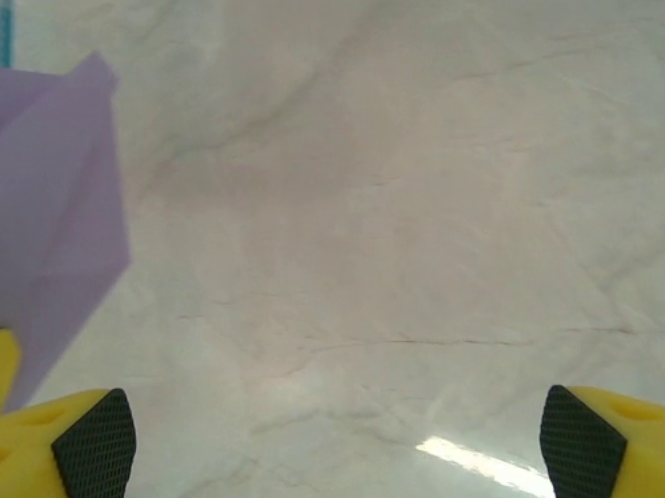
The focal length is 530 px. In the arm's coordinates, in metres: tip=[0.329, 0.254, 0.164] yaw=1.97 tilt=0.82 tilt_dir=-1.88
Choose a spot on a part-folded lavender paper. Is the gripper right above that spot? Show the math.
Part-folded lavender paper: at (31, 252)
Where the gripper would land: (573, 312)
Offset right in the picture ≈ -0.207 m
Offset up in the picture ≈ 0.026 m
Picture right, in the arm's axes = (cos(yaw), sin(yaw)) = (cos(1.97), sin(1.97)) = (-0.389, 0.921)
Picture up, in the arm's axes = (-sin(yaw), cos(yaw)) = (-0.921, -0.389)
Move = offset right × picture right + offset up × picture up = -0.207 × (-0.389, 0.921) + 0.026 × (-0.921, -0.389) = (0.057, -0.201) m
New position = tip + move = (0.329, 0.254) + (0.057, -0.201) = (0.386, 0.053) m
Distance to move = √(0.057² + (-0.201)²) = 0.209 m
Lined up (within 0.02 m)? 0.209 ≥ 0.02, so no
